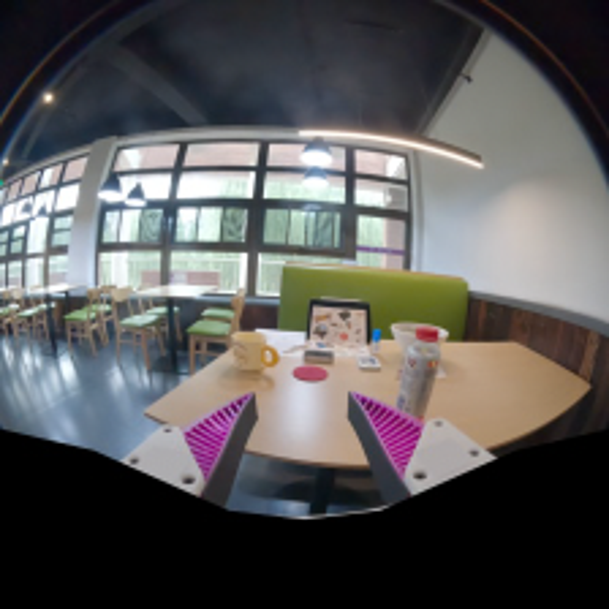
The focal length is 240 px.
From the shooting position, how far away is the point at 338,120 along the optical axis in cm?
255.9

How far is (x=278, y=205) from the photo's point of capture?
3199mm

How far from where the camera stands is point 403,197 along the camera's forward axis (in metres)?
3.129

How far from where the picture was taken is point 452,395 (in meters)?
0.442

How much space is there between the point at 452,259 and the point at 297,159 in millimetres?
2560

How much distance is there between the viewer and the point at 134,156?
2690mm

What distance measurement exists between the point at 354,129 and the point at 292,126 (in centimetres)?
241.7

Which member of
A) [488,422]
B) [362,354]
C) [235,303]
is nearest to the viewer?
[488,422]

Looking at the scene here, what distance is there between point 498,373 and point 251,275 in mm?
3234

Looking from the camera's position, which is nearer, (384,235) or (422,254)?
(422,254)

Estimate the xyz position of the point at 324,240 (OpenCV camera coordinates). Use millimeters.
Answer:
(268, -889, 3292)

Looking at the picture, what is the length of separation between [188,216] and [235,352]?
334.1cm

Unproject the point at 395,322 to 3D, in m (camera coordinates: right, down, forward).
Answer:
(0.589, 0.125, 1.485)

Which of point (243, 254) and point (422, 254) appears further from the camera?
point (243, 254)

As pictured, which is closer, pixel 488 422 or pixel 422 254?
pixel 488 422

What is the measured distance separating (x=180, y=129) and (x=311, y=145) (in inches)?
99.04

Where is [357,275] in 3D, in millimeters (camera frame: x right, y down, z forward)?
(329, -174, 1492)

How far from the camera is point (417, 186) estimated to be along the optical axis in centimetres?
286.4

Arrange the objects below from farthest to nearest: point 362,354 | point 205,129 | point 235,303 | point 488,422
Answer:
point 205,129
point 235,303
point 362,354
point 488,422

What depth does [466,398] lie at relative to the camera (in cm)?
41.8

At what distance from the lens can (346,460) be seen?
0.919 ft

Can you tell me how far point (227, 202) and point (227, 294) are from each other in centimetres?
137.3

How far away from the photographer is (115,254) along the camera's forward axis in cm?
298.1
